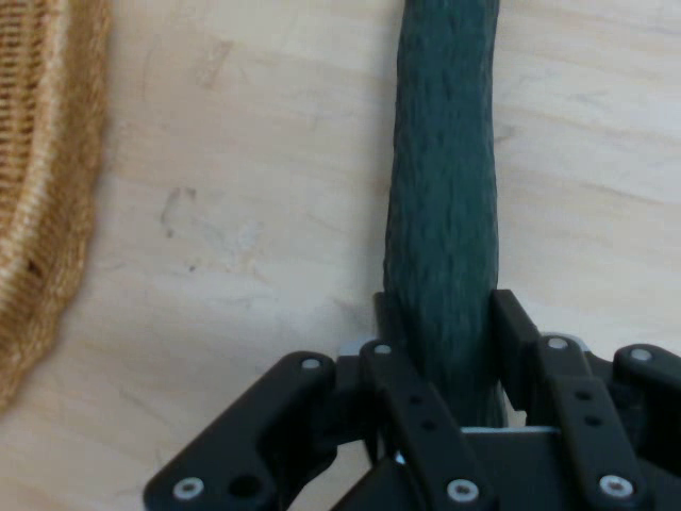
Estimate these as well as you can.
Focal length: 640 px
I need to know: is the wicker basket at (42, 181) over 29 cm from the camera? (Y/N)
N
What is the distance between the camera and pixel (566, 52)?
25.9 cm
Check whether the distance from the camera to pixel (133, 259) exceeds 10 cm. (Y/N)
Y
